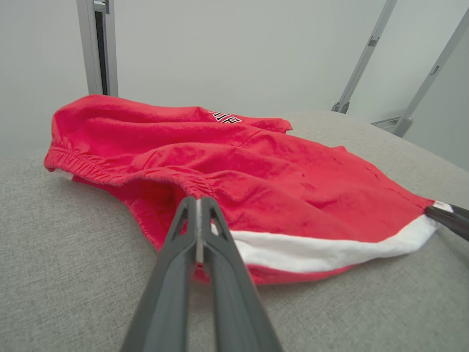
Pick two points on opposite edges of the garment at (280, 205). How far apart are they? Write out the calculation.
Physical size: about 32.9 cm
Edge pixels: (52, 127), (414, 251)
Size in pixels = sqrt((414 - 52)^2 + (251 - 127)^2) = 383 px
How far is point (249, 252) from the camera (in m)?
0.141
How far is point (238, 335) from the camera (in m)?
0.055
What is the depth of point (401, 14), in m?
0.894
